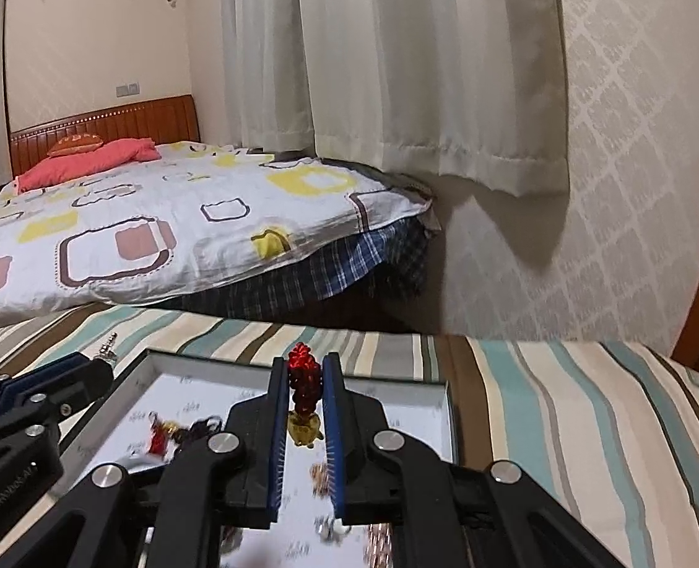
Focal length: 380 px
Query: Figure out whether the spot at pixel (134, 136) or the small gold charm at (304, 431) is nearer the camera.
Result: small gold charm at (304, 431)
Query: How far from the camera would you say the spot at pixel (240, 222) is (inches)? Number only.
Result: 32.3
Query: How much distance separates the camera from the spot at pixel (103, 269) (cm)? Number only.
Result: 62.6
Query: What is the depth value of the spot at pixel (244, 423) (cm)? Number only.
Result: 8.6
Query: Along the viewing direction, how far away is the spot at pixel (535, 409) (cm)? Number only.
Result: 34.1
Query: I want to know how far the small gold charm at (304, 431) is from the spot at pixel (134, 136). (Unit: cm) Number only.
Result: 273.5
